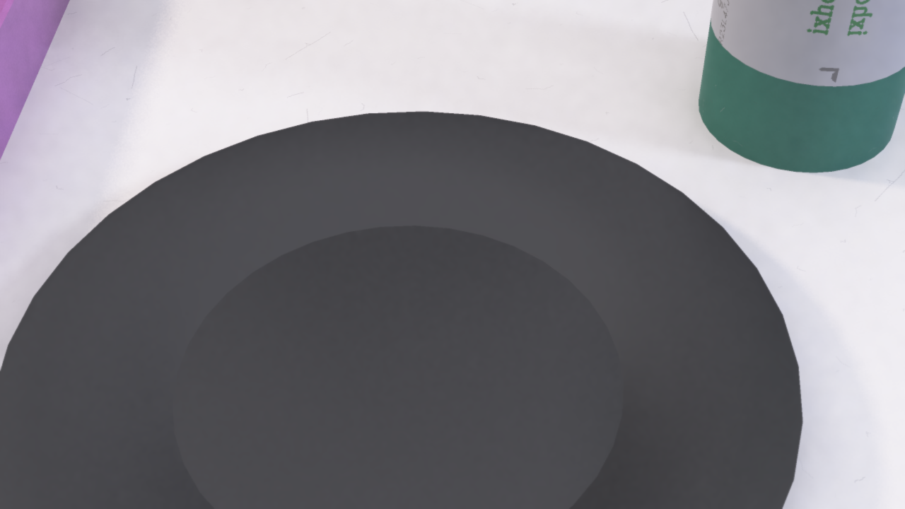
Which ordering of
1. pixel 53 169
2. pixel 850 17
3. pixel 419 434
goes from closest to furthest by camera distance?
pixel 419 434
pixel 850 17
pixel 53 169

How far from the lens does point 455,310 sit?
410 millimetres

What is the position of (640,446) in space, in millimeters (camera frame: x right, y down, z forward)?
(56, 57, 365)

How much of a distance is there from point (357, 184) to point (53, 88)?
151 mm

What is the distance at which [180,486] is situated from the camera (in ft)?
1.182

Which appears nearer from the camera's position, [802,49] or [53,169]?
[802,49]

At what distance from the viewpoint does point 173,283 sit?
0.415 meters

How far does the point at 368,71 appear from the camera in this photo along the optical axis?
51.4cm

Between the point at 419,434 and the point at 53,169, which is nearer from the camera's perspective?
the point at 419,434

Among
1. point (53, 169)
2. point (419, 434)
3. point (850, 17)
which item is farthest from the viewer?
point (53, 169)

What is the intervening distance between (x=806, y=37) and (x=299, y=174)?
185 mm

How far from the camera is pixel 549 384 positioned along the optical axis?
1.268 ft

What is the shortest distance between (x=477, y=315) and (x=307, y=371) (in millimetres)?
59

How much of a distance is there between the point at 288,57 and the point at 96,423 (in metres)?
0.206

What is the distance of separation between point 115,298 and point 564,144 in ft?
0.554

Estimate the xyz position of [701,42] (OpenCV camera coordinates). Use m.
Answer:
(0.106, -0.090, 0.524)

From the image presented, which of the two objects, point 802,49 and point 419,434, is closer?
point 419,434

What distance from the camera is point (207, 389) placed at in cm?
38.8

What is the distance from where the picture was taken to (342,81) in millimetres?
509

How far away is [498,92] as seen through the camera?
0.502 m

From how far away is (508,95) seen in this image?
0.500m

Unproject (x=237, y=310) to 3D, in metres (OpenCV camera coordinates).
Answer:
(-0.072, 0.019, 0.412)

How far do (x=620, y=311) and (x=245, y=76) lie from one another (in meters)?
0.200
